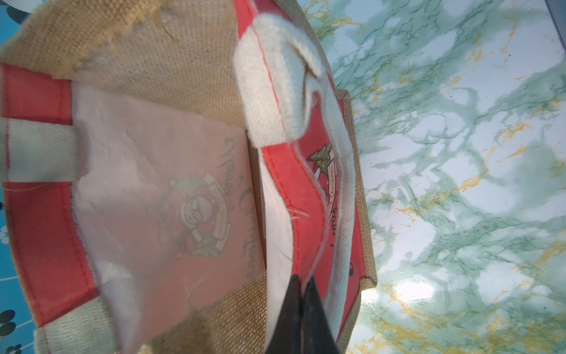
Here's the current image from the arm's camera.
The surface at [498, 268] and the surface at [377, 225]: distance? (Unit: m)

0.133

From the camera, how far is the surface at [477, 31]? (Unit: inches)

9.4

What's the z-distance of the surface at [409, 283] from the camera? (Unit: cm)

25.1

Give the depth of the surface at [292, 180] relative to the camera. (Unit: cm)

8.5

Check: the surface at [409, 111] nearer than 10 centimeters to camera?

No.

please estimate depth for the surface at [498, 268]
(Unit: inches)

8.9

